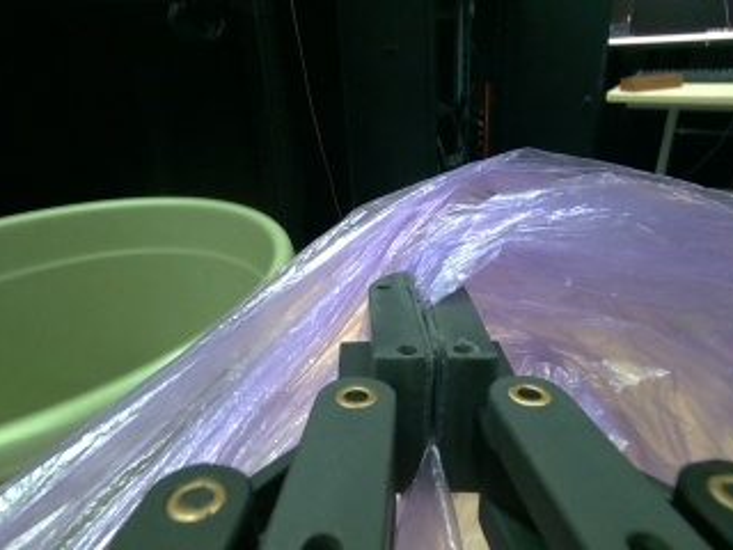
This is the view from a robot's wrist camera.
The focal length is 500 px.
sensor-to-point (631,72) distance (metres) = 1.62
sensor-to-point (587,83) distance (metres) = 1.53
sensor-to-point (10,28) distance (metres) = 1.03
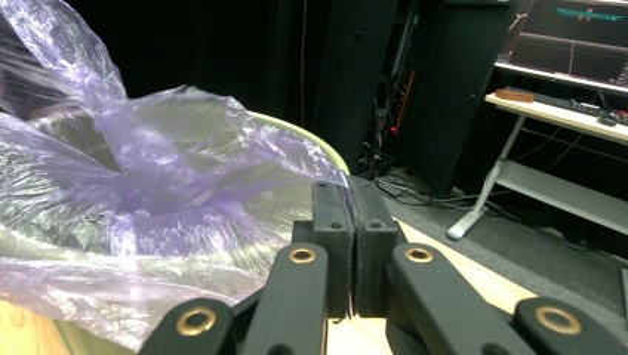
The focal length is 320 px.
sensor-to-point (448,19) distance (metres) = 1.77
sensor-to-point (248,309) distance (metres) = 0.06
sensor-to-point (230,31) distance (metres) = 1.39
